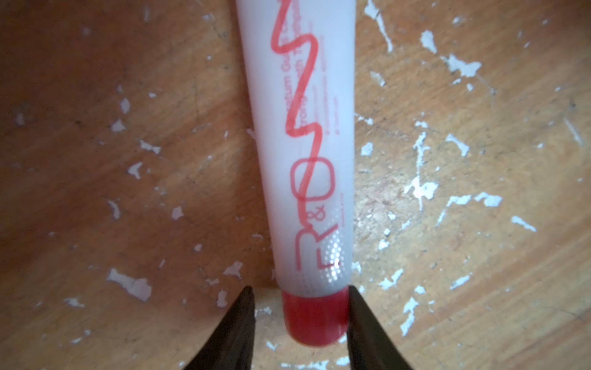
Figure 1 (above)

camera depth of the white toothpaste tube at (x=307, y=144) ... 2.6in
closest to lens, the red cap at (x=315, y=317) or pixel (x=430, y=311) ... The red cap at (x=315, y=317)
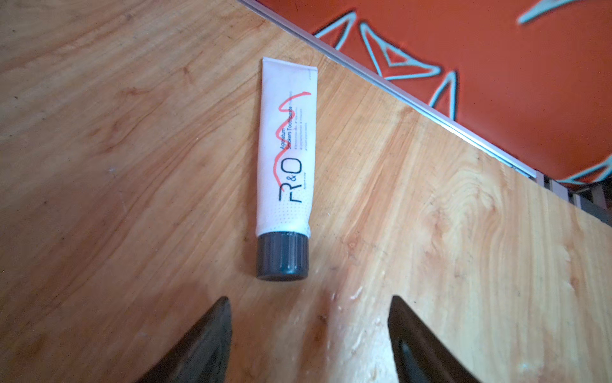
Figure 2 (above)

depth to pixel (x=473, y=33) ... 8.7in
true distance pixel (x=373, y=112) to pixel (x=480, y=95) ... 6.4in
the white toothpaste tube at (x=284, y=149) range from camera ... 5.5in
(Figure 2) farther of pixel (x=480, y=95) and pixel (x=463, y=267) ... Pixel (x=480, y=95)
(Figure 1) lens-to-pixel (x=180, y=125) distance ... 3.3in
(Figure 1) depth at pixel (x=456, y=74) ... 3.7in
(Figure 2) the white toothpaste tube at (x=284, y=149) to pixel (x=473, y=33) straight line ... 9.4in
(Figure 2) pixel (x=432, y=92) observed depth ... 11.0in
